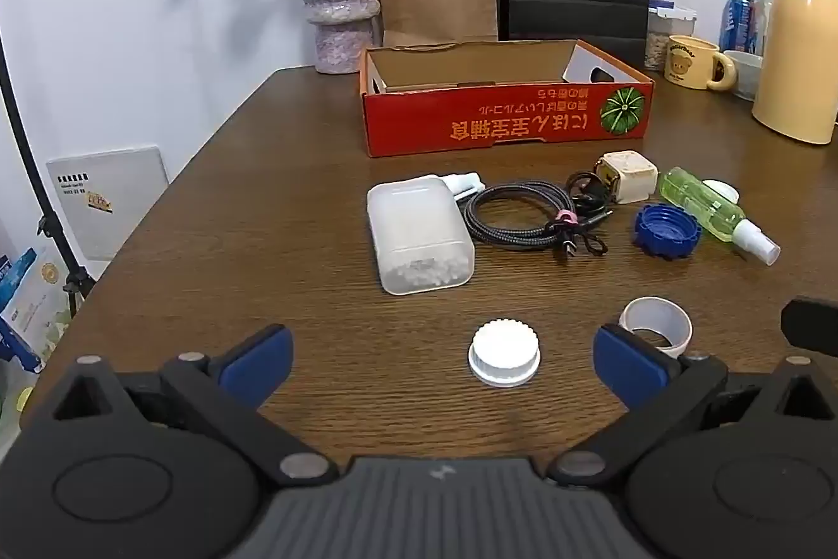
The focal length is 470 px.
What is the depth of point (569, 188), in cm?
40.6
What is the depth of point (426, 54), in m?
0.662
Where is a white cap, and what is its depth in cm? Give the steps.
Location: (504, 353)
Edge pixels: (467, 353), (540, 353)
Span in pixels = 540 - 467 = 73 px
True span ≈ 4.0 cm
Depth = focal length · true span / span in pixels = 470 · 4.0 / 73 = 25.8 cm
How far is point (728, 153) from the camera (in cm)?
50.1
